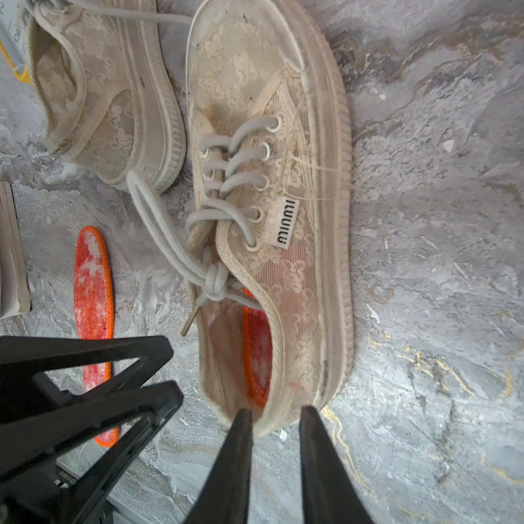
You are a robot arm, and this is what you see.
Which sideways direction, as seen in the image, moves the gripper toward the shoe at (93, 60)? left
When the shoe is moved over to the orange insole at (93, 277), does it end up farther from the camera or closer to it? farther
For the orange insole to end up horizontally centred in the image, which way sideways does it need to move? right
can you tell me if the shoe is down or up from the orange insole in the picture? up
